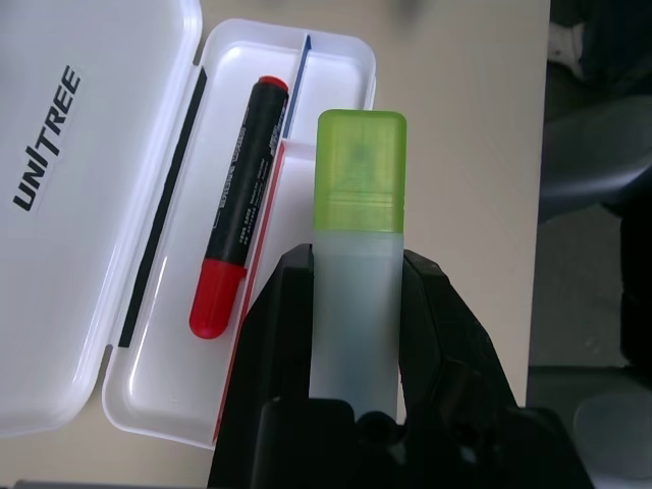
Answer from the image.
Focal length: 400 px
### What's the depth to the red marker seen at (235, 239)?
Estimated at 17.0 centimetres.

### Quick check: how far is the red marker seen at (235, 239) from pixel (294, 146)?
About 5.5 centimetres, straight-line.

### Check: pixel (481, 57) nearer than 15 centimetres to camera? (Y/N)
N

